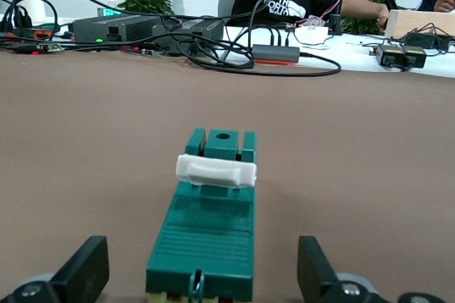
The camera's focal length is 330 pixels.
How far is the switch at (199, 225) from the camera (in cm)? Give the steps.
True span ≈ 4.3 cm
Edge pixels: (162, 223), (254, 229)
Apparent span = sqrt((254 - 162)^2 + (229 - 223)^2) = 92 px
Distance = focal length * true span / apparent span = 330 * 4.3 / 92 = 15.4 cm
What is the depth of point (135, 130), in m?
0.32
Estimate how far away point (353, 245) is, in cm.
18.9
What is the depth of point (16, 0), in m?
0.71
